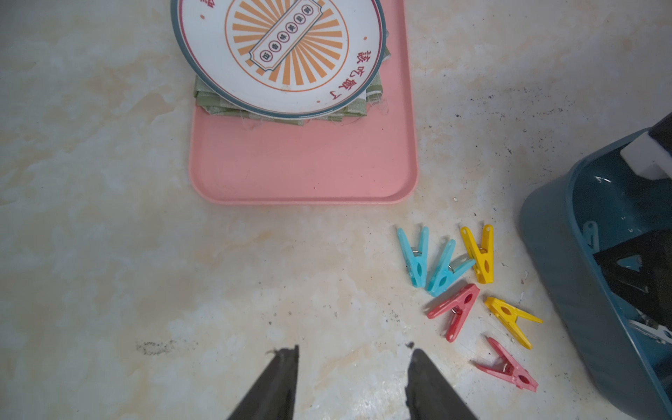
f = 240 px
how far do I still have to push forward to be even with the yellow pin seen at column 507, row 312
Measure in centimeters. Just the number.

10

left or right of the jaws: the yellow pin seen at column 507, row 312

right

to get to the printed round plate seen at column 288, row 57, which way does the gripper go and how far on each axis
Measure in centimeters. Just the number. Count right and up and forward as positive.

[-6, 12, 22]

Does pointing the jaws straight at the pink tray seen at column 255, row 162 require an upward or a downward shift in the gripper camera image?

up

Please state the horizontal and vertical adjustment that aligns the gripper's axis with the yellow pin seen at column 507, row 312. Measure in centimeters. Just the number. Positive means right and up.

[16, -9]

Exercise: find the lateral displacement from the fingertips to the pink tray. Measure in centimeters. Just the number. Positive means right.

-9

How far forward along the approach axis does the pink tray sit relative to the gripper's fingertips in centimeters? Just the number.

17

